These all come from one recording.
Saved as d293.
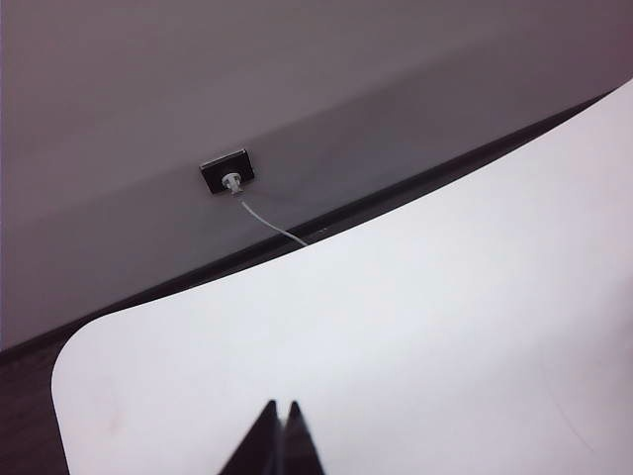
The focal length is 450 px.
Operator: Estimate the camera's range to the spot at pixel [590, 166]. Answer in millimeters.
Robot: Maybe 420 millimetres.
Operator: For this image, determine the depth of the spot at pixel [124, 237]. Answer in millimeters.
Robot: It's about 821 millimetres away.
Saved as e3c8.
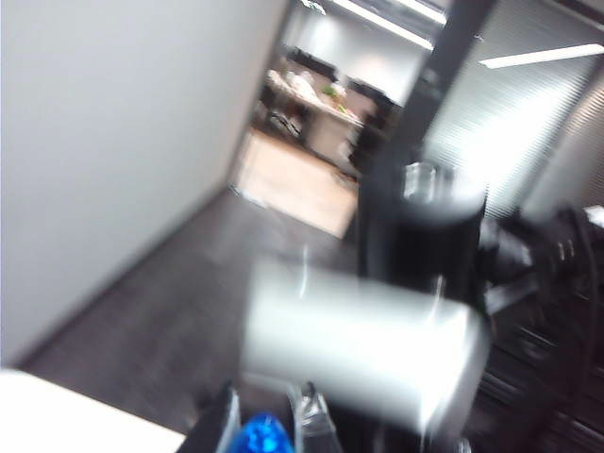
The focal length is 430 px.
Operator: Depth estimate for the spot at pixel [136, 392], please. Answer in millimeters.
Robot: About 1502 millimetres from the camera.
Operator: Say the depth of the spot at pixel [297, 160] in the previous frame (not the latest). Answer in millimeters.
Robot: The spot at pixel [297, 160] in the previous frame (not the latest) sits about 848 millimetres away.
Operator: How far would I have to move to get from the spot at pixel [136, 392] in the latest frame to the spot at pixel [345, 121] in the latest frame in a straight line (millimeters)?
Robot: They're about 2477 millimetres apart.
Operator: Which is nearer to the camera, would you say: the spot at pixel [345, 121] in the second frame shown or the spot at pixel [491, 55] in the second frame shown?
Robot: The spot at pixel [491, 55] in the second frame shown.
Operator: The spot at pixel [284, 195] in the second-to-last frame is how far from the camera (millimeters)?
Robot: The depth is 925 millimetres.
